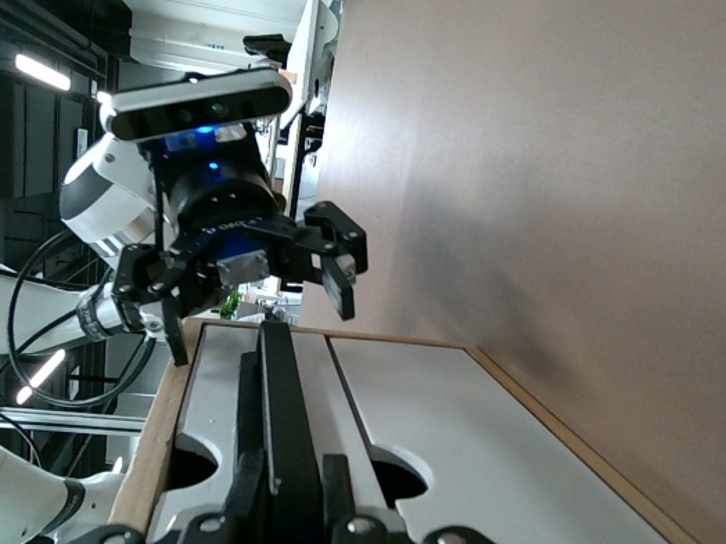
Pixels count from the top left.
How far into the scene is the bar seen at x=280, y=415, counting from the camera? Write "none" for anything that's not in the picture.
16.8 centimetres
